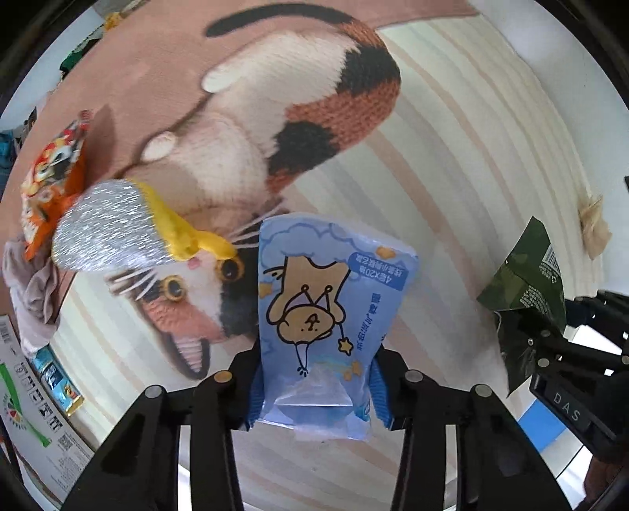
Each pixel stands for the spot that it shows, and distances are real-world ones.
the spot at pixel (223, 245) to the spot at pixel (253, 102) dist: 86 millimeters
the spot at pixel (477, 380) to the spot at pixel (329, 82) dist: 247 millimeters
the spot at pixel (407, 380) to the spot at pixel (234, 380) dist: 62 millimeters
